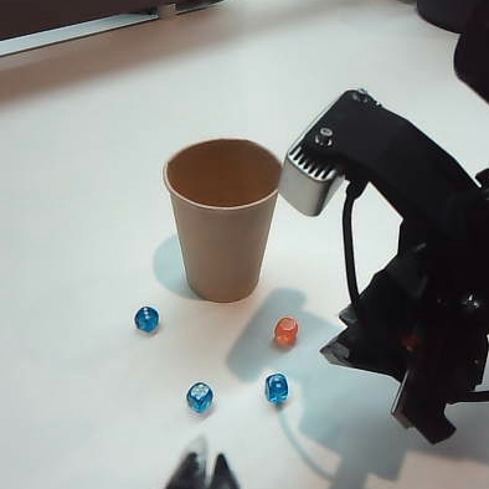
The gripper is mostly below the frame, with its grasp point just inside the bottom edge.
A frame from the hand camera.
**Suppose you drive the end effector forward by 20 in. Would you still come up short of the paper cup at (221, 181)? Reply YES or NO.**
NO

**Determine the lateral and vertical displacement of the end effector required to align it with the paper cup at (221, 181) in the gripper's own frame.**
left by 0.8 in, then down by 2.6 in

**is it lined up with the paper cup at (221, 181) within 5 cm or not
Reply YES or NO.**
NO

